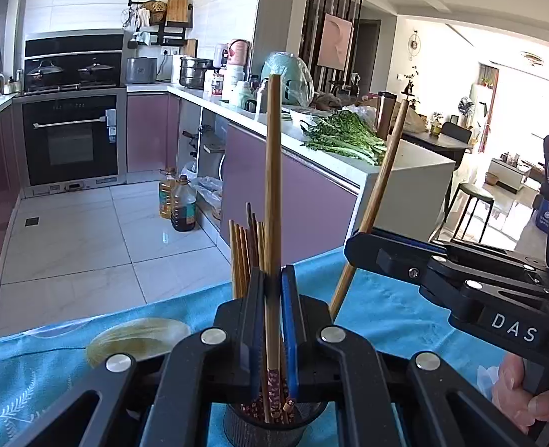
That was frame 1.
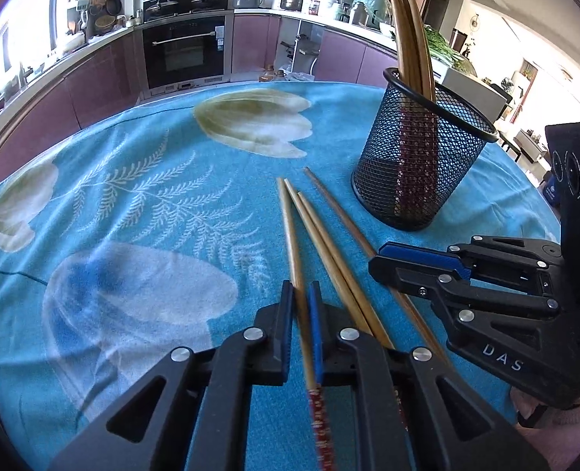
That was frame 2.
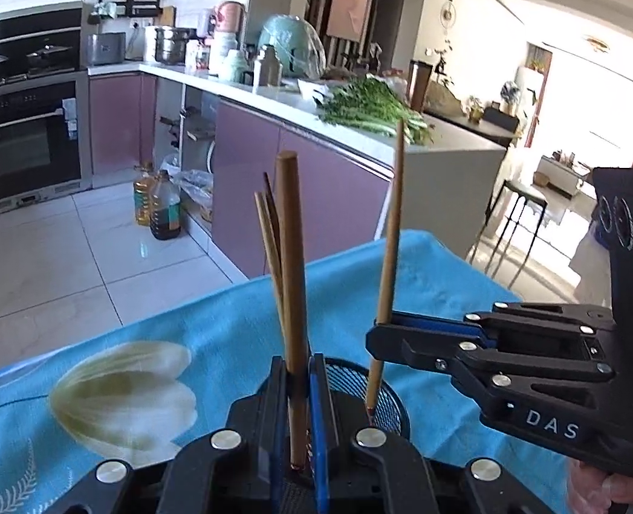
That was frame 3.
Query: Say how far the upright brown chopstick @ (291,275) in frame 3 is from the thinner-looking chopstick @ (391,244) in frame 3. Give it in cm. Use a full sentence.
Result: Taking depth into account, the upright brown chopstick @ (291,275) in frame 3 and the thinner-looking chopstick @ (391,244) in frame 3 are 7.5 cm apart.
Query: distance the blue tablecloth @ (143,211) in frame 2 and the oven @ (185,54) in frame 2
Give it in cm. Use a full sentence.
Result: The 3D distance between the blue tablecloth @ (143,211) in frame 2 and the oven @ (185,54) in frame 2 comes to 219.7 cm.
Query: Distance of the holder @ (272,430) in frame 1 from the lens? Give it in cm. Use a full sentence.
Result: The distance from the camera to the holder @ (272,430) in frame 1 is 18.5 cm.
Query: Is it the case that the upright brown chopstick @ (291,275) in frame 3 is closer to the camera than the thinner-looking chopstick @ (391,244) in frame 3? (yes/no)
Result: yes
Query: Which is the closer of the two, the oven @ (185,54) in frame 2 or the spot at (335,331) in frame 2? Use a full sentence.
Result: Measured from the camera, the closer of the oven @ (185,54) in frame 2 and the spot at (335,331) in frame 2 is the spot at (335,331) in frame 2.
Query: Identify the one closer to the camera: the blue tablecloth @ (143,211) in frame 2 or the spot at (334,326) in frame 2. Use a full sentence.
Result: Between the blue tablecloth @ (143,211) in frame 2 and the spot at (334,326) in frame 2, the lens is nearest to the spot at (334,326) in frame 2.
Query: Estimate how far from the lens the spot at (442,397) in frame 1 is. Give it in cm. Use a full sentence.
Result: The photo places the spot at (442,397) in frame 1 at a depth of 5.4 cm.
